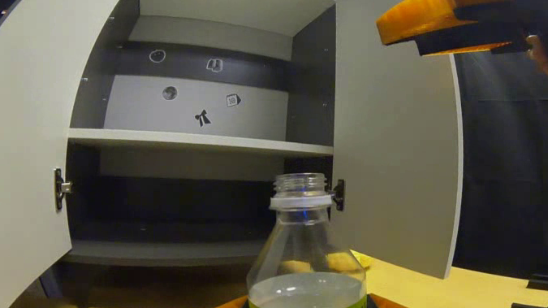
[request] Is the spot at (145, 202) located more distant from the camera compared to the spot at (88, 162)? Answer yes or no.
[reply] yes
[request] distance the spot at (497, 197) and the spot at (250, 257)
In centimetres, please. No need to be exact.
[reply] around 100cm
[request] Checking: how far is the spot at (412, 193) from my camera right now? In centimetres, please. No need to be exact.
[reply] around 30cm
